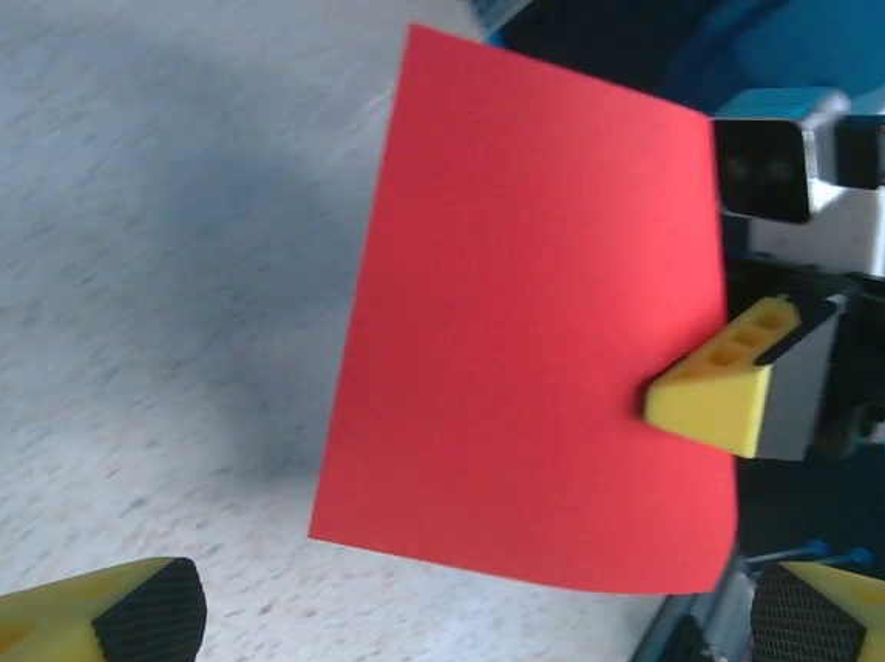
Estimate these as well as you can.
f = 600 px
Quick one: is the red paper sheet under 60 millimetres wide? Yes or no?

No.

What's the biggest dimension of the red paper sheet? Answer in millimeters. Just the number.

170

